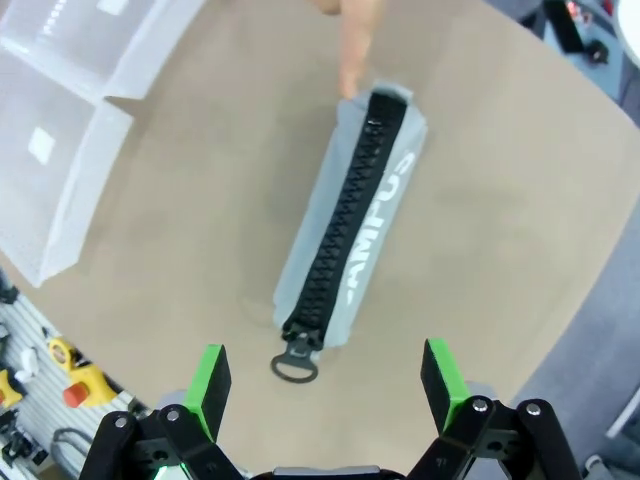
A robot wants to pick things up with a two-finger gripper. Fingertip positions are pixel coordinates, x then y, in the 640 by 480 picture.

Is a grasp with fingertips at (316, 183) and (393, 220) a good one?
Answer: Yes

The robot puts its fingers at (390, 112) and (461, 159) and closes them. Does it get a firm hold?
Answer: No

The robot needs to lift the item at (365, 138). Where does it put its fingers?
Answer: [[297, 226], [384, 264]]

